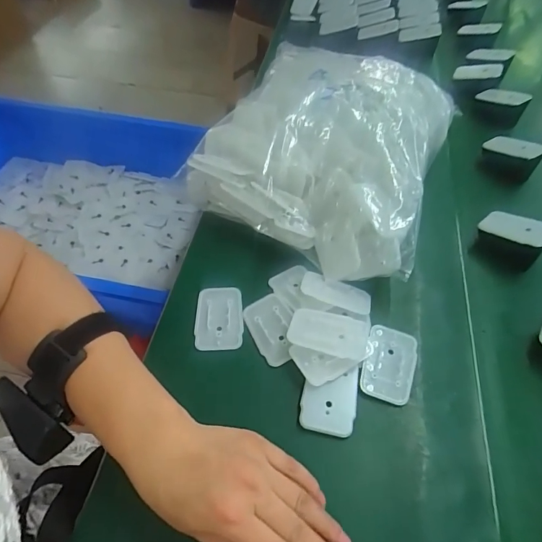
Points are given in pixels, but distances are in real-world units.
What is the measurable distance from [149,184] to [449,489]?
2.341 ft

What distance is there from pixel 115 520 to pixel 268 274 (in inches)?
9.61

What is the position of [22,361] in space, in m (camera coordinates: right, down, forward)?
(-0.181, 0.066, 0.297)

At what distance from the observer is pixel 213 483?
0.822 feet

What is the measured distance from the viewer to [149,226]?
0.76m

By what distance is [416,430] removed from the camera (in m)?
0.33

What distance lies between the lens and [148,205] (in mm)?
783

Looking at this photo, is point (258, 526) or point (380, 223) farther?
point (380, 223)

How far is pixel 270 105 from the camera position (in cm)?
44.1

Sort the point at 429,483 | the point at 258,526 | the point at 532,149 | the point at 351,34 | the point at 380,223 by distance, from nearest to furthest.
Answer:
1. the point at 258,526
2. the point at 429,483
3. the point at 380,223
4. the point at 532,149
5. the point at 351,34

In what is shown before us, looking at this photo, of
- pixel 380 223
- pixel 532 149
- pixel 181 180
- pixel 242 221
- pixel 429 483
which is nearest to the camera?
pixel 429 483

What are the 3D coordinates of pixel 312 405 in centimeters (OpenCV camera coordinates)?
(3.4, 11.2, 33.8)

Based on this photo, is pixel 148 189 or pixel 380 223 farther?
pixel 148 189

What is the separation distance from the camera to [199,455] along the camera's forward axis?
0.869 feet

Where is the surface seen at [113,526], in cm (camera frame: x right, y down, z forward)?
(-11.8, 19.2, 30.7)

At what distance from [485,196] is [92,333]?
49.2 cm

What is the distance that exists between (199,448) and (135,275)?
17.95 inches

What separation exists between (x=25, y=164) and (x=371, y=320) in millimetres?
775

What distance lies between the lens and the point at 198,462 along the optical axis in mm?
261

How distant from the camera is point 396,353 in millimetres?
364

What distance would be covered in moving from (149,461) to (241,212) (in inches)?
10.01

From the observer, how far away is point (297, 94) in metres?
0.44

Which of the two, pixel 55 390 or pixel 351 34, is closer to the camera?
pixel 55 390
